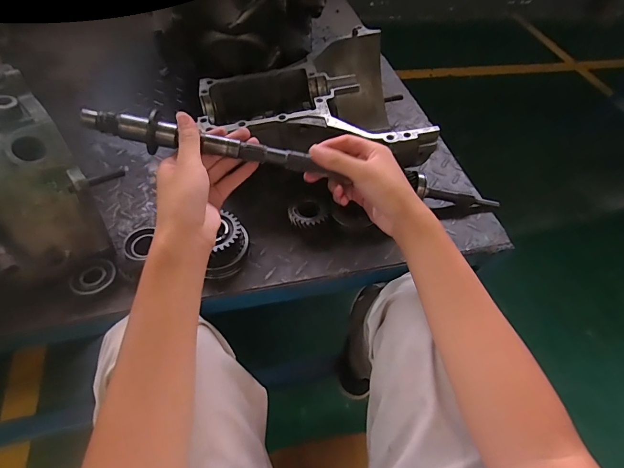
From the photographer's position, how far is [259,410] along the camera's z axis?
1.365ft

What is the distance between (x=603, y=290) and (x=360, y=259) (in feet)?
4.20

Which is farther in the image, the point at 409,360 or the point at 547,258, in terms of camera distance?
the point at 547,258

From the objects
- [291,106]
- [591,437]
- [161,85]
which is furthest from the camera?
[591,437]

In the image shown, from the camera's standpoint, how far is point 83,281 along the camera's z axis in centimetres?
42.7

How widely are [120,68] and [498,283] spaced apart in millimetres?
1319

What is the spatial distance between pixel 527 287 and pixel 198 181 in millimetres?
1339

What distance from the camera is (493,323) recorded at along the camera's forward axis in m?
0.33

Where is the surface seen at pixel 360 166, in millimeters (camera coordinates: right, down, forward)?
(50, -68, 373)

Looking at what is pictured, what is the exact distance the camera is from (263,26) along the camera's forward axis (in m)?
0.57

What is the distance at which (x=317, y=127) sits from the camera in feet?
1.55

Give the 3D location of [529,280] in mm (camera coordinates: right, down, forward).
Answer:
(777, 167, 1315)

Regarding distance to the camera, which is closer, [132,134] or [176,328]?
[176,328]

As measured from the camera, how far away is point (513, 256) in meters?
1.33

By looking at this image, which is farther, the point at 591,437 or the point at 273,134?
the point at 591,437

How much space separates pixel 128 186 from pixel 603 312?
1528 millimetres

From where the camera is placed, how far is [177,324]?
30.2 cm

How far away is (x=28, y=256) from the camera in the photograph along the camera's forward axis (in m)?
0.42

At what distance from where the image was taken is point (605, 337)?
4.156 ft

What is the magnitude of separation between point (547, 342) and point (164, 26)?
4.779ft

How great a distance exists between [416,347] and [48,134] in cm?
46.2

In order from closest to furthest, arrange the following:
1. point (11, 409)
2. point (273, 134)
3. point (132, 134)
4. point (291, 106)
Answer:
point (132, 134), point (273, 134), point (291, 106), point (11, 409)

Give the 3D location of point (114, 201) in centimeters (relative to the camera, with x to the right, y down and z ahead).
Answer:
(-28.2, -4.6, 52.6)
